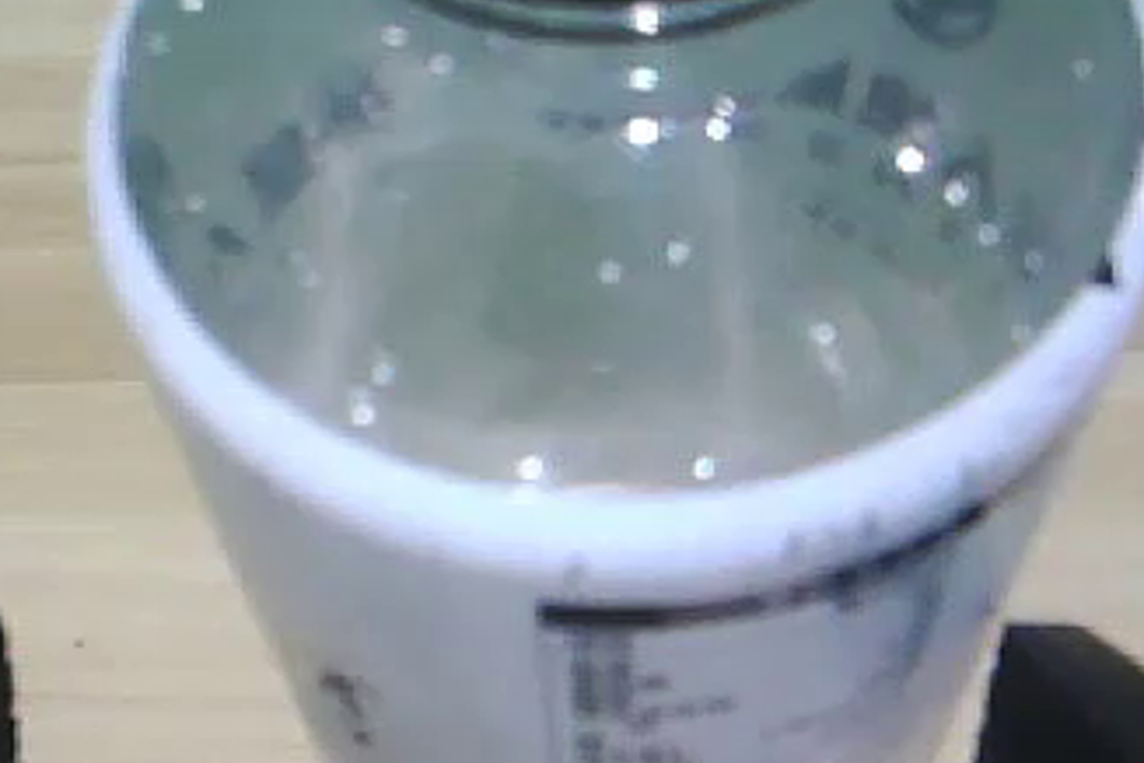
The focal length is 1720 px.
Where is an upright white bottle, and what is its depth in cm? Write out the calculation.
Position in the image: (631, 390)
Edge pixels: (131, 325), (1131, 325)
Apparent size = 1131 - 131 = 1000 px
True size ≈ 5.4 cm
Distance from the camera = focal length × true size / apparent size = 1720 × 5.4 / 1000 = 9.3 cm
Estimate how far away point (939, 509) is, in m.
0.088
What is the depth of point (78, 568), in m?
0.255
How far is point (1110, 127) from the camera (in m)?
0.092
